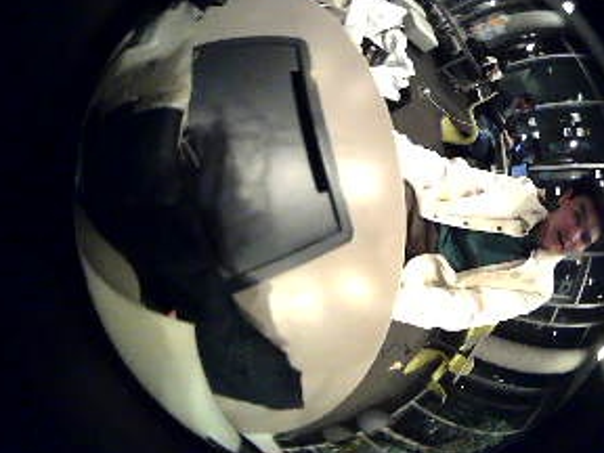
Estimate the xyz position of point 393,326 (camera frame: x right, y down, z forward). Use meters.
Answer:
(0.797, 1.040, 1.271)

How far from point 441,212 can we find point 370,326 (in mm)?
390

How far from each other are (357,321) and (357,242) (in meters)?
0.101

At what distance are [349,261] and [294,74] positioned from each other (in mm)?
196

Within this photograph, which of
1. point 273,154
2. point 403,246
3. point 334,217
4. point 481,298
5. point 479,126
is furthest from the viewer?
point 479,126

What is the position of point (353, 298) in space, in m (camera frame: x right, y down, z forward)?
(0.051, 0.082, 0.163)

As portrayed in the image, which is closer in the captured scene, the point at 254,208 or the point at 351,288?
the point at 254,208

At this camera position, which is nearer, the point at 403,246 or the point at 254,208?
the point at 254,208

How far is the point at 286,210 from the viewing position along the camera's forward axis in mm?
130

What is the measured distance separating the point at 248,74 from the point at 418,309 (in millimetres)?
460

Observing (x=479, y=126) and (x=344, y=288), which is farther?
(x=479, y=126)

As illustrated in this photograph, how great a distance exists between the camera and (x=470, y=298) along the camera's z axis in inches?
8.51

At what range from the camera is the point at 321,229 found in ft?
0.458

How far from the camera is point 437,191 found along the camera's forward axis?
325mm

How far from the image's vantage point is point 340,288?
15.7cm

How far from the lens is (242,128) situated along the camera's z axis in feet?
0.363

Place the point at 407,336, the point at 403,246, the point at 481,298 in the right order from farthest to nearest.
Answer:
the point at 407,336, the point at 481,298, the point at 403,246

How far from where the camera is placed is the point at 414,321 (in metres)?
0.269

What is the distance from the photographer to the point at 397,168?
0.513ft

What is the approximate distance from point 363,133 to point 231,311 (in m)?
0.214

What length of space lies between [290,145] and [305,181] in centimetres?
3.2

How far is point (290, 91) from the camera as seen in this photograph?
113mm

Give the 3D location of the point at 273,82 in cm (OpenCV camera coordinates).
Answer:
(-3.6, -12.2, 10.8)
